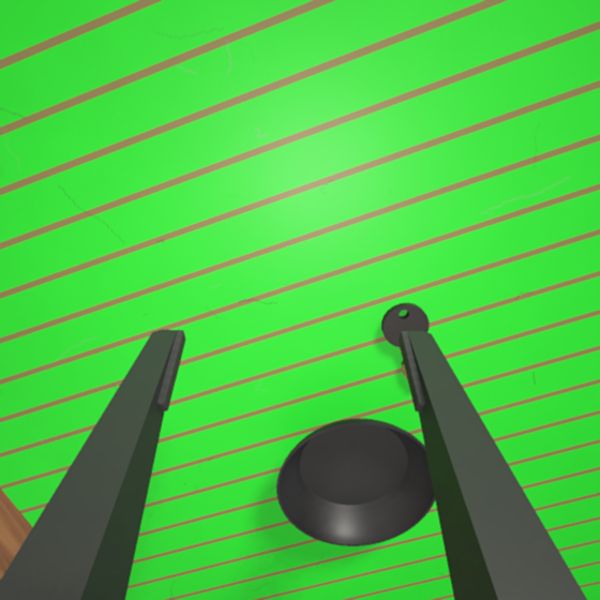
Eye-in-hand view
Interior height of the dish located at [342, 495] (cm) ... 1.4
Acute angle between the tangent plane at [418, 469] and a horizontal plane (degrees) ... 52
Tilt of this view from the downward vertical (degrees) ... 22
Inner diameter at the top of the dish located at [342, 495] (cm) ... 6.7
